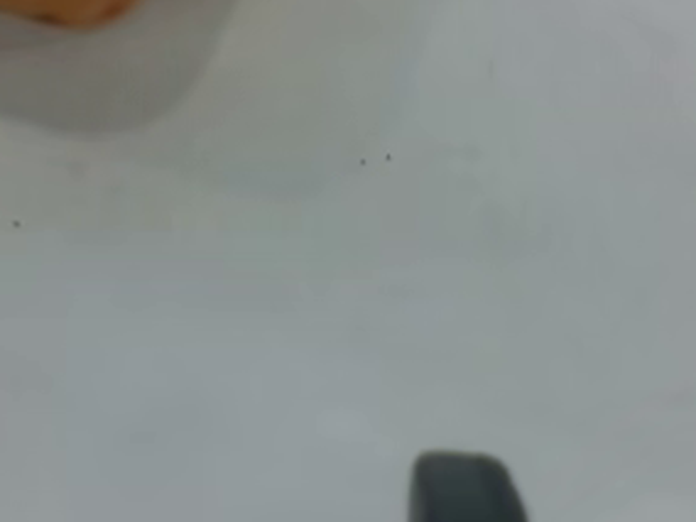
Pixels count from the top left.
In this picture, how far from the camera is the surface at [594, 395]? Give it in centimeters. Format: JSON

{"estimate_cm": 46.5}

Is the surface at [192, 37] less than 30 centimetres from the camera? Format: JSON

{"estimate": false}

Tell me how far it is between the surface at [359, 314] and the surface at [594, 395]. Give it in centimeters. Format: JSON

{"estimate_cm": 7.5}

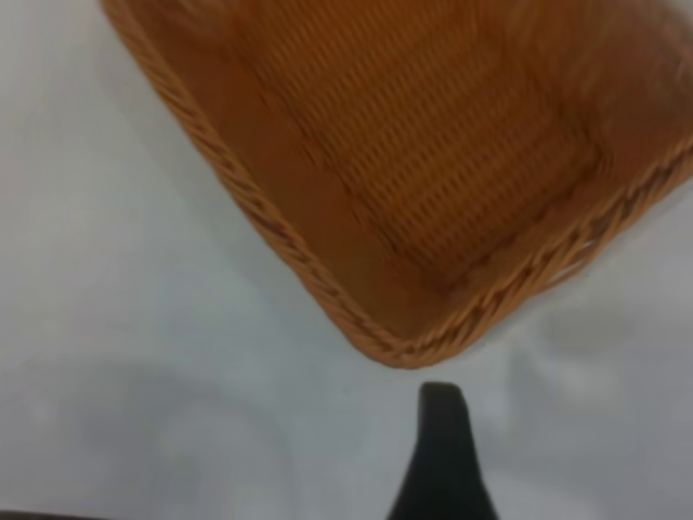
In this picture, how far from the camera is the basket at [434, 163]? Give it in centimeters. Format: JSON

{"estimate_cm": 39.0}

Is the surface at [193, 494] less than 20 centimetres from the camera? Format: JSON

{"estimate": false}

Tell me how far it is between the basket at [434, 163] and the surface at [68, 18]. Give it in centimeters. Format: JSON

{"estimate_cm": 29.2}

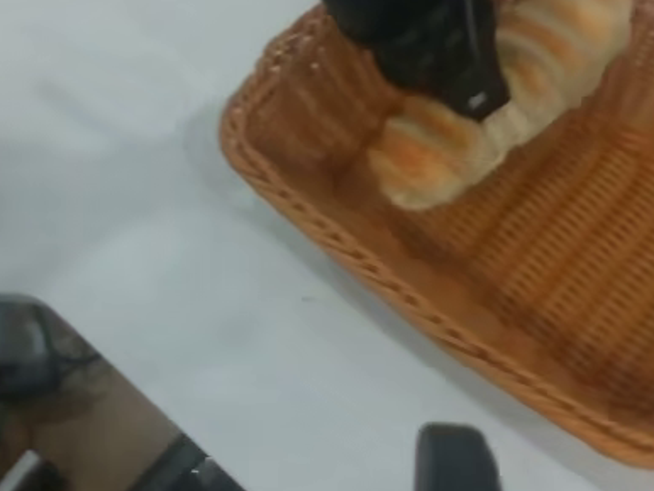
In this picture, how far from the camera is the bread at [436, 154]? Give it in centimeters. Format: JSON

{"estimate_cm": 52.4}

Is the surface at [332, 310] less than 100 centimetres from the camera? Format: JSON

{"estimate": true}

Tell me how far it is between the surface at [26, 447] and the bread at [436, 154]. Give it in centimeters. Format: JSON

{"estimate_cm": 139.1}

